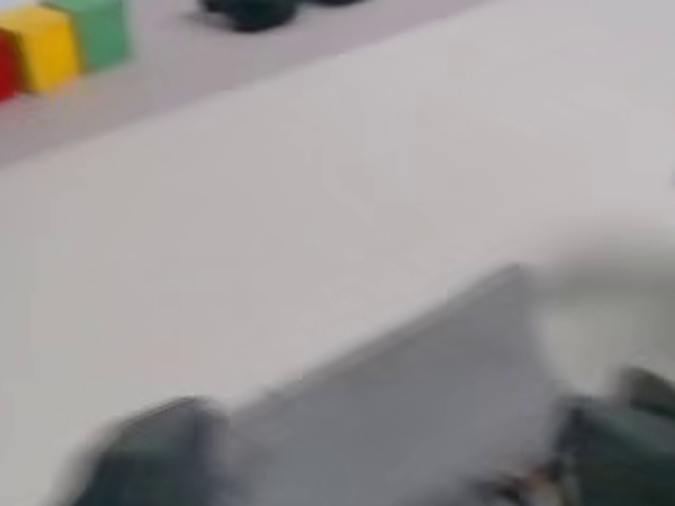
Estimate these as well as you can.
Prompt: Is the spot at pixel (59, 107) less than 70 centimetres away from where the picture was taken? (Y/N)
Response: Y.

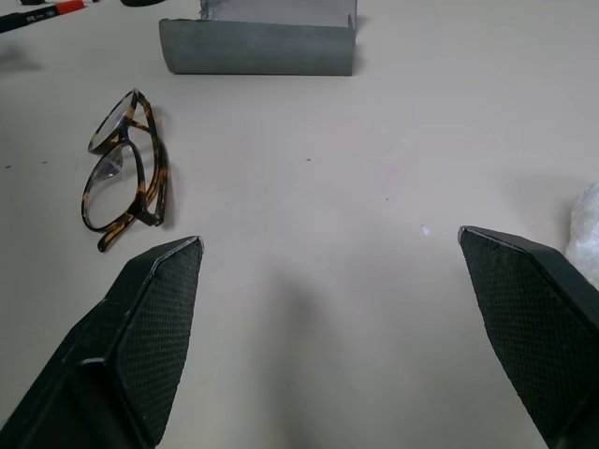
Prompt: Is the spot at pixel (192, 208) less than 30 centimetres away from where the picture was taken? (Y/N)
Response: Y.

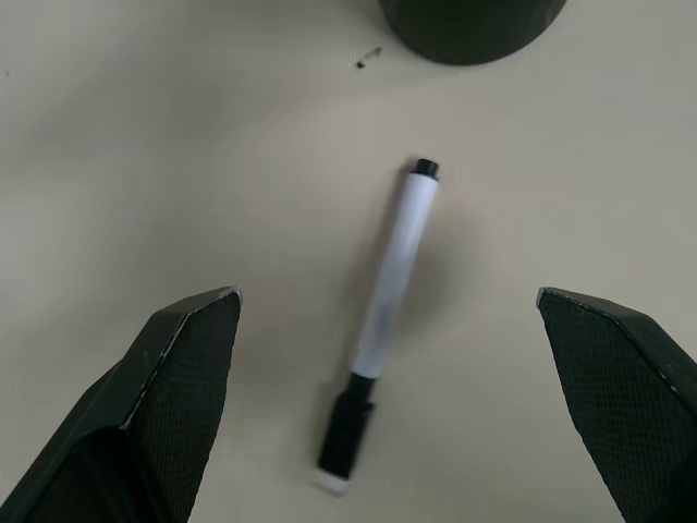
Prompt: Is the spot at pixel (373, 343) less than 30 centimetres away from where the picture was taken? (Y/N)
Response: Y.

